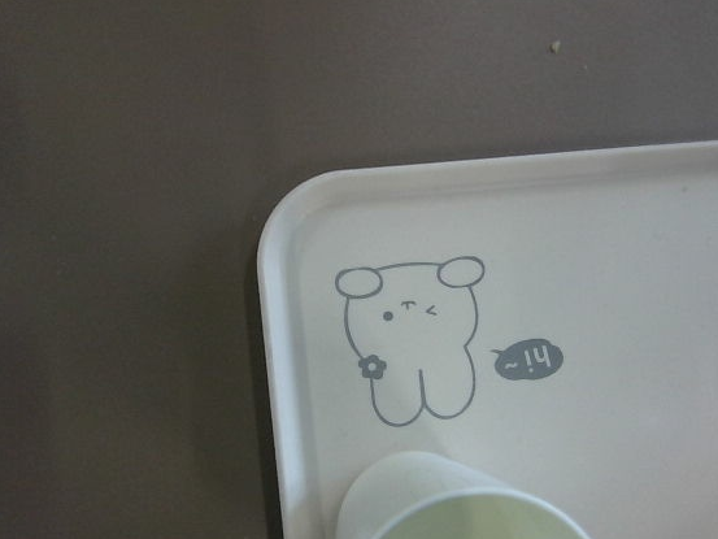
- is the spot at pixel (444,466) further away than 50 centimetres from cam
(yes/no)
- no
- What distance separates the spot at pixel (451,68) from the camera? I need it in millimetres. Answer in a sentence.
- From the lens, the spot at pixel (451,68) is about 249 millimetres away.
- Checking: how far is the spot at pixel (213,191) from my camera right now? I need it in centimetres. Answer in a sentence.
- From the viewpoint of this photo, the spot at pixel (213,191) is 23.3 centimetres away.
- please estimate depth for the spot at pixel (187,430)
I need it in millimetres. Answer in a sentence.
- The range from the camera to the spot at pixel (187,430) is 225 millimetres.
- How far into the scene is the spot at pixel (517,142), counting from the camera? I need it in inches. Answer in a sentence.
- Seen from the camera, the spot at pixel (517,142) lies at a depth of 9.9 inches.
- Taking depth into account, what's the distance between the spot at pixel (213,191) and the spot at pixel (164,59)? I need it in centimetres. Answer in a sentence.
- The distance from the spot at pixel (213,191) to the spot at pixel (164,59) is 5.4 centimetres.
